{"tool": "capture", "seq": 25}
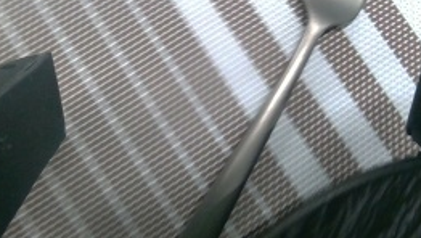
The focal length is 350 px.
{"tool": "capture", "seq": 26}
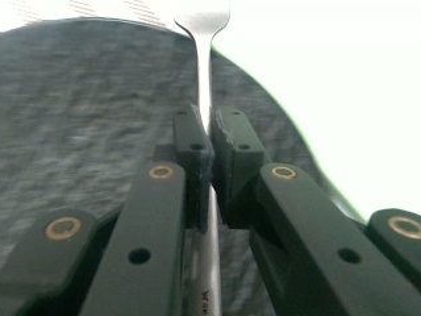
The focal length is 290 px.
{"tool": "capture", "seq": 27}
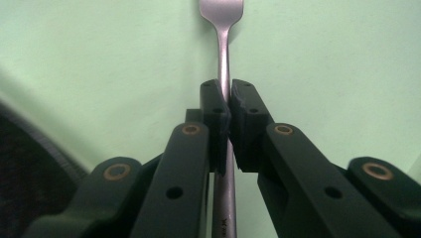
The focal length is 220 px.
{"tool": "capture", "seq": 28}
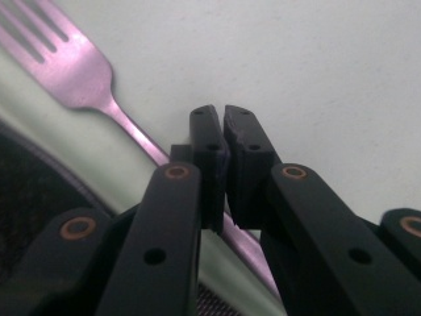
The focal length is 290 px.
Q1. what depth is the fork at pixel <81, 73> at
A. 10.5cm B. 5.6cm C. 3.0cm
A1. A

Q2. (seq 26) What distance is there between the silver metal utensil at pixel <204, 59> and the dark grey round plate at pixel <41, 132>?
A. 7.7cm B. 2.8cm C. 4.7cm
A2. A

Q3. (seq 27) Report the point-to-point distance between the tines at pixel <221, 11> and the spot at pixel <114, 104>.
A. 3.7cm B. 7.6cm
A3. B

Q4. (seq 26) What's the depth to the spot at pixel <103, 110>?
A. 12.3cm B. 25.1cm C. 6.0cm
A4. A

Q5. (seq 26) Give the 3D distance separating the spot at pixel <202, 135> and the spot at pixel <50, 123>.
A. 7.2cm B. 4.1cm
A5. A

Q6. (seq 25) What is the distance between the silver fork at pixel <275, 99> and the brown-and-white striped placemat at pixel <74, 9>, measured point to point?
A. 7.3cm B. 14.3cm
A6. A

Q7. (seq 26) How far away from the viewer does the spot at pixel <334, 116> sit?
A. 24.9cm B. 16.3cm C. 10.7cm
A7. B

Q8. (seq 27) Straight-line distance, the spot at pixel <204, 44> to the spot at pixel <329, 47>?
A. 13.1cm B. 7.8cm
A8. B

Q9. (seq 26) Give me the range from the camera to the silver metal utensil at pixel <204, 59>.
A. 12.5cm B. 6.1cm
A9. A

